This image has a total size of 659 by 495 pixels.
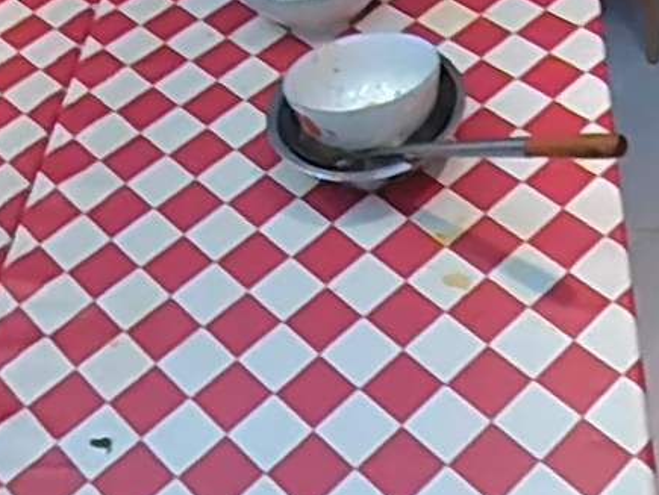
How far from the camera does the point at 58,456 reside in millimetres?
930

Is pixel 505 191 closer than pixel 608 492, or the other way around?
pixel 608 492

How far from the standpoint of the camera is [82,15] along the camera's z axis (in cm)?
129.9

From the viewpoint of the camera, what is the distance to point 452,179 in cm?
102.5

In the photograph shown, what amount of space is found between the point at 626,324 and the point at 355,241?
26.8cm

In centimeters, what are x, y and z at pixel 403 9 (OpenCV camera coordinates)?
(8.6, -27.8, 121.2)

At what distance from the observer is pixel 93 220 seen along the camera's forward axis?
1088 millimetres

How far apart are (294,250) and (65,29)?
47.2 centimetres

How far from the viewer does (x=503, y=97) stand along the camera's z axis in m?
1.075

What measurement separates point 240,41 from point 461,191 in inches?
14.09

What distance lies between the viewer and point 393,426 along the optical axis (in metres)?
0.871

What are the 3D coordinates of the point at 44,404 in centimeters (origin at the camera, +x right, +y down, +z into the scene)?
(-24.9, 13.8, 96.3)

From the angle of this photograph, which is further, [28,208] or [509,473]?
[28,208]

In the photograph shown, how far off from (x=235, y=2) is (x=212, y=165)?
0.803ft

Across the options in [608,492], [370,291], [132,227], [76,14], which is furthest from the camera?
[76,14]

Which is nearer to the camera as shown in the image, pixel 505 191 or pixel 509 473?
pixel 509 473

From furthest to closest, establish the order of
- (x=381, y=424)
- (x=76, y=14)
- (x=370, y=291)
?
(x=76, y=14) > (x=370, y=291) > (x=381, y=424)

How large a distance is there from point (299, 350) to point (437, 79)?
0.288 metres

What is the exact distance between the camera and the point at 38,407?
962 millimetres

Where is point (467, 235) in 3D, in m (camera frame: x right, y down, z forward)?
(0.129, -0.011, 0.979)

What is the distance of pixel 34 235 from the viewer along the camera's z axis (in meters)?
1.094

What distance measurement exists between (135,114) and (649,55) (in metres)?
1.237

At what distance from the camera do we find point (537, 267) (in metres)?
0.939
